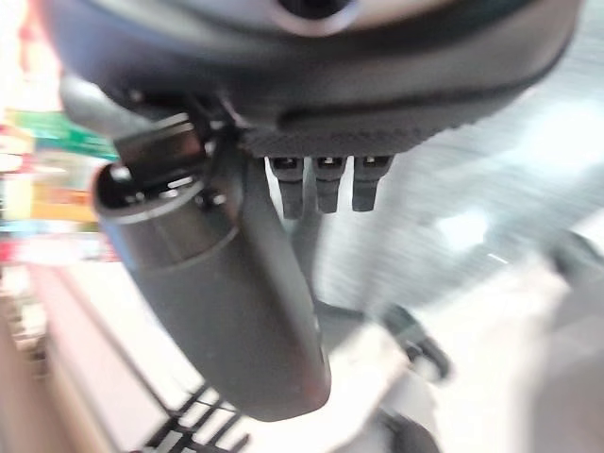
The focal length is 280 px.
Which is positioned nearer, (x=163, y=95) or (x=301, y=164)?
(x=163, y=95)

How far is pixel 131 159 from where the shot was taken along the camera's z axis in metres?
0.054

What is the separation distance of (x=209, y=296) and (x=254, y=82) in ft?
0.145

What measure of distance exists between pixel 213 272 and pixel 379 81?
49mm

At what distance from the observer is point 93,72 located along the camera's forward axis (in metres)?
0.048

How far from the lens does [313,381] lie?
0.089 m

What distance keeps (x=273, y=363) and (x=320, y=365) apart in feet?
0.060

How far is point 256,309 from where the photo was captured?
0.069m

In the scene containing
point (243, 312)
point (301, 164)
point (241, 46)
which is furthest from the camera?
point (301, 164)

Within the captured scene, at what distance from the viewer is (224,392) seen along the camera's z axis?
0.085m

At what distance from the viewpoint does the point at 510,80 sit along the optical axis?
0.163 feet

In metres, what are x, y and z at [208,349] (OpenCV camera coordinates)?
(-0.023, 0.029, 0.072)

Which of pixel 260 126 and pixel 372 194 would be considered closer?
pixel 260 126

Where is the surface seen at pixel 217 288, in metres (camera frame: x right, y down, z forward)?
(-0.018, 0.012, 0.063)

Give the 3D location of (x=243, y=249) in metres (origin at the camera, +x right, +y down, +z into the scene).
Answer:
(-0.012, 0.004, 0.063)

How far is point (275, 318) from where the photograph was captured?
7.3cm

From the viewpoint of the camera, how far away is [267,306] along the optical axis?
0.071m

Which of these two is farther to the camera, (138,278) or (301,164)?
(301,164)

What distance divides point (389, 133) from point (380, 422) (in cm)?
42.2

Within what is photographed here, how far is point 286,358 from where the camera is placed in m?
0.080

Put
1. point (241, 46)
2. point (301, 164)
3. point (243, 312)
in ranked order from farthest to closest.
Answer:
point (301, 164) > point (243, 312) > point (241, 46)

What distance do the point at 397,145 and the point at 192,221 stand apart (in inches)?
1.95

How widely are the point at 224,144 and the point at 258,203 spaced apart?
1.6 centimetres
